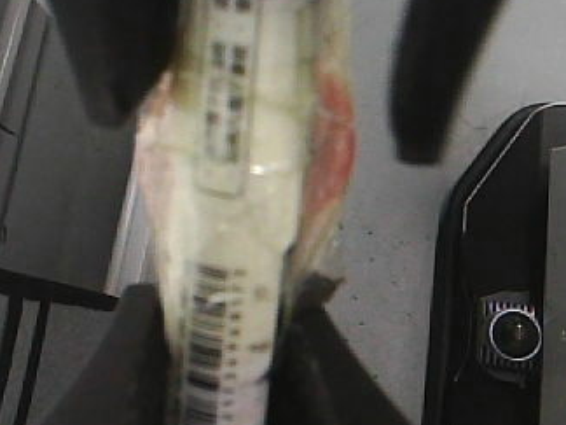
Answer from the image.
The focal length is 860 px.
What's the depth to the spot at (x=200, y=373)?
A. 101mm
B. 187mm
A
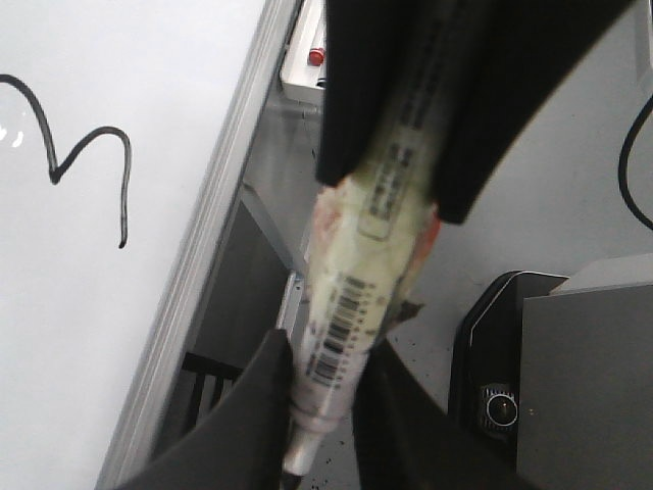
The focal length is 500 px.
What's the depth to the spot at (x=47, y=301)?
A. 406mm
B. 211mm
B
